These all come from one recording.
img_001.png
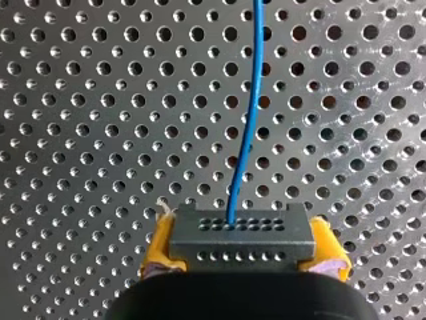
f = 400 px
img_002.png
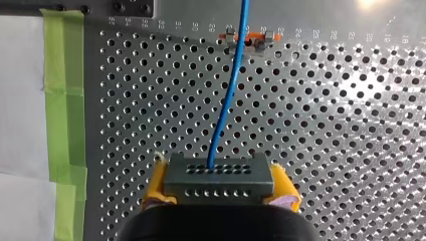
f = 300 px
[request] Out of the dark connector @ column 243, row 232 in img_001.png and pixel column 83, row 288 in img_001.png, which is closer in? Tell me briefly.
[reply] Closer: the dark connector @ column 243, row 232 in img_001.png
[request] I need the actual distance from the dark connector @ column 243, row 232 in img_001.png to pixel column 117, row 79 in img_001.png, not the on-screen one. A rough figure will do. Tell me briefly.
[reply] Roughly 7 inches.
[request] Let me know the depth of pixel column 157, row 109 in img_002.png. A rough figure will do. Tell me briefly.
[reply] Approximately 15 inches.
